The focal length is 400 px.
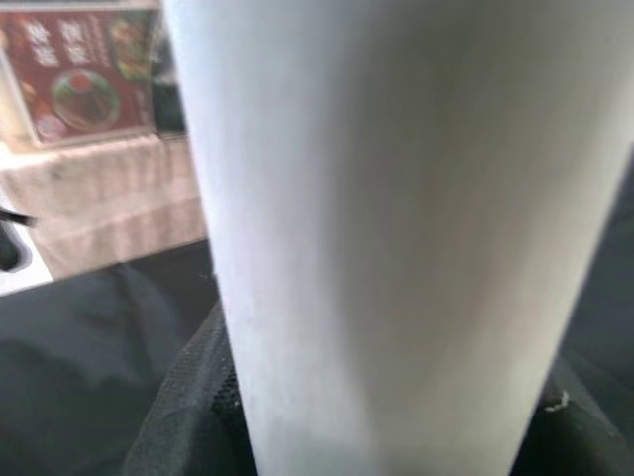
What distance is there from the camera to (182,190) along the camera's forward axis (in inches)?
21.97

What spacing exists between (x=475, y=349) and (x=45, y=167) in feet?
1.746

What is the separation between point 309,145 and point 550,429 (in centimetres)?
5.9

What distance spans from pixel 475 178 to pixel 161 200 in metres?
0.561

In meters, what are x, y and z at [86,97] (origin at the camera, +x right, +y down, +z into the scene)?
(-0.257, -0.151, 0.446)

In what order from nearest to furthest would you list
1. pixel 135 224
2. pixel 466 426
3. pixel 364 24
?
1. pixel 364 24
2. pixel 466 426
3. pixel 135 224

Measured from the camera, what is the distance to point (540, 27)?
0.033m

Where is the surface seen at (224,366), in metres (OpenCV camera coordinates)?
(-0.015, 0.021, 0.064)

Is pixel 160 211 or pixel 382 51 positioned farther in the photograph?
pixel 160 211

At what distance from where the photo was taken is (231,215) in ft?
0.163

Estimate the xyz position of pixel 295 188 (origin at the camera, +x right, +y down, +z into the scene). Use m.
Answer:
(-0.002, -0.005, 0.043)

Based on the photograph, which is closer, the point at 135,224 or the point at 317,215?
the point at 317,215

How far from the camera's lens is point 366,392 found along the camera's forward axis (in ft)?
0.172

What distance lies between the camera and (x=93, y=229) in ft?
1.708

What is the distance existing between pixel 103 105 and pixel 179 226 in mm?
191

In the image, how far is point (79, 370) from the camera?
236 mm

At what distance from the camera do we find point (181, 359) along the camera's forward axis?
6.7 centimetres

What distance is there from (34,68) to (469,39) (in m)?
0.510

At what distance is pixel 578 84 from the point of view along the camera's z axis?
0.117ft

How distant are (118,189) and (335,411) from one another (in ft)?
1.731

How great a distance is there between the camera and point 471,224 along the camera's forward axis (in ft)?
0.134

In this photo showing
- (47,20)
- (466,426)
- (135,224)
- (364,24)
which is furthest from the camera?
(135,224)

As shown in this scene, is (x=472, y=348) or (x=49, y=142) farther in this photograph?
(x=49, y=142)
